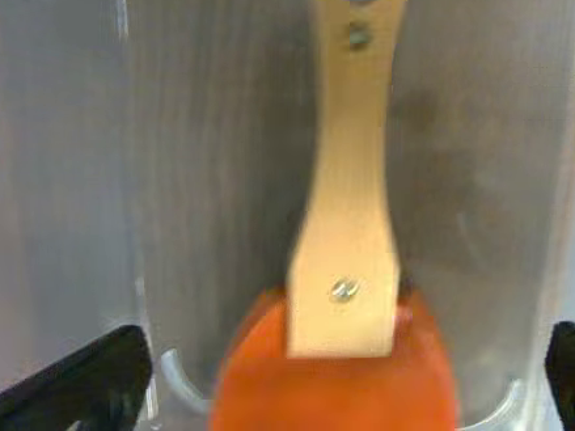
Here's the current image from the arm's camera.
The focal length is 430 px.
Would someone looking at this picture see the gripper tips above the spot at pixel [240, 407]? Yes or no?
yes
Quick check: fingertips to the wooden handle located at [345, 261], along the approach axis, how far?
around 5 cm
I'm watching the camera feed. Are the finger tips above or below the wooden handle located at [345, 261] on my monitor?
below
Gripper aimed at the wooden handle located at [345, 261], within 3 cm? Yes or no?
yes
